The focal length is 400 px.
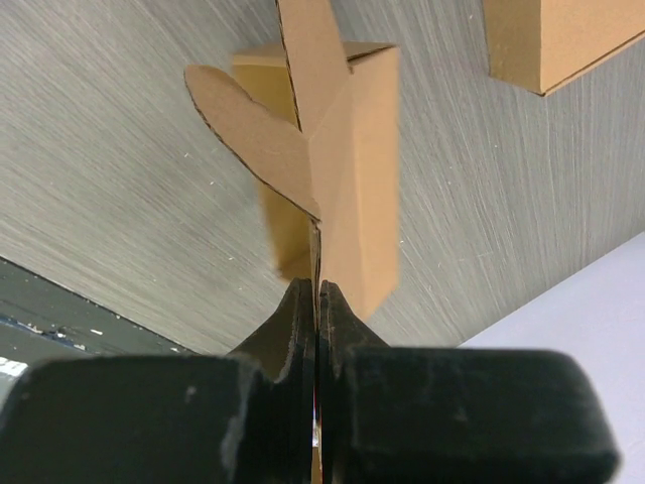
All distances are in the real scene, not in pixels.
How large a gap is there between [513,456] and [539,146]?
1.696ft

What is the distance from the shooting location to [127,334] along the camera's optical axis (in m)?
0.432

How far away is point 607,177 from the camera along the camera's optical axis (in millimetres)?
561

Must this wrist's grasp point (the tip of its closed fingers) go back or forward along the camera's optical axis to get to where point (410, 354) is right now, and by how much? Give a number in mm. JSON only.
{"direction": "back", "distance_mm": 115}

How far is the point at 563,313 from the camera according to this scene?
0.739m

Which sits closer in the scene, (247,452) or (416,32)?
(247,452)

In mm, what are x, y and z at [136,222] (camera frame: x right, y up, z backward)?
(-165, 19, -348)

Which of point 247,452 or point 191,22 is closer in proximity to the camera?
point 247,452

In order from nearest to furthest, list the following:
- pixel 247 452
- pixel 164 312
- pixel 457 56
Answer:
pixel 247 452 < pixel 457 56 < pixel 164 312

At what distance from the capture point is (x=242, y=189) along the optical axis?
36.3 cm

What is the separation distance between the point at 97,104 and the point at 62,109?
0.87 inches

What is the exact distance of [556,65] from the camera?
0.317 meters

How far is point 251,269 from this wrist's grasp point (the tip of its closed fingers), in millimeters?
295

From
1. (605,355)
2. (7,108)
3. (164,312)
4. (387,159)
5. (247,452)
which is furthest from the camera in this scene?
(605,355)

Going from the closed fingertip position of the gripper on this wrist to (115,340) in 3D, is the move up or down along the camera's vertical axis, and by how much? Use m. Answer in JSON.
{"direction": "down", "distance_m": 0.087}

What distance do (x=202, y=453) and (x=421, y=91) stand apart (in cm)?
38.0

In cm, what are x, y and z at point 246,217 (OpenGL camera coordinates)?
(-7.5, 2.6, -38.6)

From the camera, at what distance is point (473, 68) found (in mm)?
364

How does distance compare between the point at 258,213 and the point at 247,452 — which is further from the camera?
the point at 258,213

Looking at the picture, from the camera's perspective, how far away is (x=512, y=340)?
2.467 feet

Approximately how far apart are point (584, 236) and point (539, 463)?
75.3 centimetres

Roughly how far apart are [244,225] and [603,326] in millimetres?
677

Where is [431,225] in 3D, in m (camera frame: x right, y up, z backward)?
(0.134, 0.023, -0.491)

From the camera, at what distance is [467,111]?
394 mm

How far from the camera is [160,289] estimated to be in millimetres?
408

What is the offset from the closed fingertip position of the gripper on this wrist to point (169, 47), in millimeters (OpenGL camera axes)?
(-102, 153, -120)
